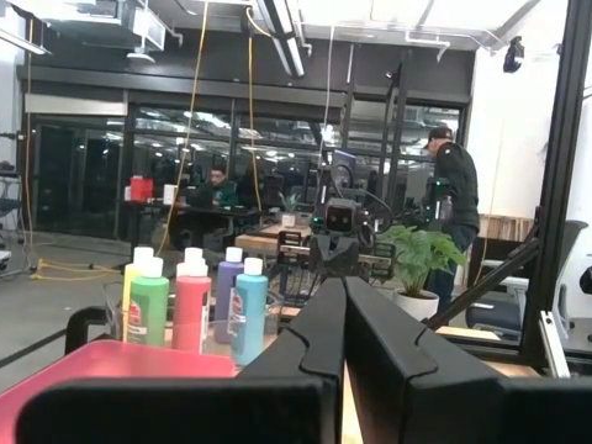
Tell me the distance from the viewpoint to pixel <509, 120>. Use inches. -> Approximately 155.5 in.
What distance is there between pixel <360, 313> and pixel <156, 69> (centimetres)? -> Approximately 522.7 cm.
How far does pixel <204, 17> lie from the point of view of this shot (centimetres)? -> Approximately 436.2 cm.
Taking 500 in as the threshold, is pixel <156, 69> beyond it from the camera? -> No.
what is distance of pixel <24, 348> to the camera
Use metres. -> Approximately 2.657 m.
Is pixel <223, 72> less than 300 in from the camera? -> Yes.
